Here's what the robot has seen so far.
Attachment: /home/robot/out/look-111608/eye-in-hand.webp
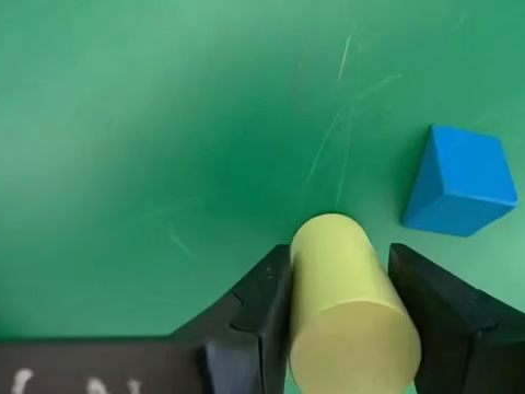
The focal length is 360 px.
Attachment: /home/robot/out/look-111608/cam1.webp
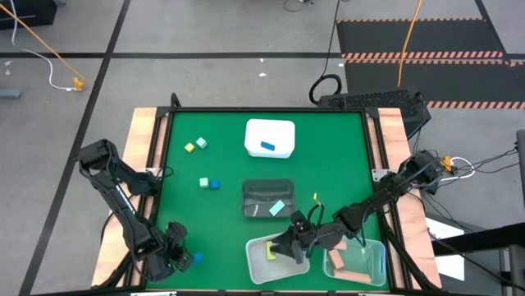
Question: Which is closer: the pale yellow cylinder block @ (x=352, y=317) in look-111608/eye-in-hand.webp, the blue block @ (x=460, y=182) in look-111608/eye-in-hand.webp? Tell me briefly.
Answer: The pale yellow cylinder block is the nearer one.

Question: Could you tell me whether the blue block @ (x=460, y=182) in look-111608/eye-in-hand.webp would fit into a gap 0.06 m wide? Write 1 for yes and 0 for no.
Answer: 1

